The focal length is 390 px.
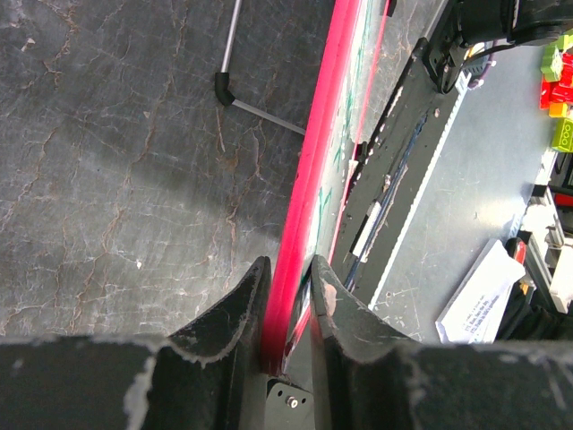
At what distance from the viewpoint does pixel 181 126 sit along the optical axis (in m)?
0.288

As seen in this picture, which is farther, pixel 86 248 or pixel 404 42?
pixel 404 42

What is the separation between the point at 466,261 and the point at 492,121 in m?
0.238

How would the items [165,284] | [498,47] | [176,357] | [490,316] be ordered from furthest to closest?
[490,316] > [498,47] > [165,284] > [176,357]

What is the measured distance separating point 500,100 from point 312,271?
2.193 ft

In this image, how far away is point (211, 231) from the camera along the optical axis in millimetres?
318

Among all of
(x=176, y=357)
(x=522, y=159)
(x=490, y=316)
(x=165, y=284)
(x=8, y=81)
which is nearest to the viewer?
(x=176, y=357)

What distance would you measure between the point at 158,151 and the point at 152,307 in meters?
0.116

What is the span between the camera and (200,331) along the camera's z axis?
0.267ft

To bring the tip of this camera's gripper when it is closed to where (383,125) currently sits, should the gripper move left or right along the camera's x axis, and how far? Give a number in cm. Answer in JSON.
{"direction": "right", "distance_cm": 11.2}

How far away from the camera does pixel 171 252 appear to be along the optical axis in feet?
0.975

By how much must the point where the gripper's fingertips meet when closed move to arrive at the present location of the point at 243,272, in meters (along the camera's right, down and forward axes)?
(-0.039, 0.032, 0.194)

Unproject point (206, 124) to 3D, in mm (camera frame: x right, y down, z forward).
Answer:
(-62, -70, 301)

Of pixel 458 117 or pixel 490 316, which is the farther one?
pixel 490 316

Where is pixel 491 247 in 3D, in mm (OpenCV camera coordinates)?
(366, 58, 683)

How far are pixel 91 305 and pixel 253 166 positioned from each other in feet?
0.536

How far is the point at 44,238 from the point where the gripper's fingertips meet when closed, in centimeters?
17.6

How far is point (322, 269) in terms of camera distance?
12.6 centimetres

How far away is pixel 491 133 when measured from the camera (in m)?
0.643

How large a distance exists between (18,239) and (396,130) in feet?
1.280

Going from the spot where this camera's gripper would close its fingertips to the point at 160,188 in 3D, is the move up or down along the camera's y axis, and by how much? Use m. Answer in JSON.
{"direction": "up", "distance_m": 0.038}

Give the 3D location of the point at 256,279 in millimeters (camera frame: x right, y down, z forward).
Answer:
(-9, 19, 117)

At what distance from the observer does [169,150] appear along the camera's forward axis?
285mm

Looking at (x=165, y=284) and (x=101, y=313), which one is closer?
(x=101, y=313)

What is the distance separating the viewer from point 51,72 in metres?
0.231

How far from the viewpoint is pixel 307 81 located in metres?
0.362

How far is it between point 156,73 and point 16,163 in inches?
4.13
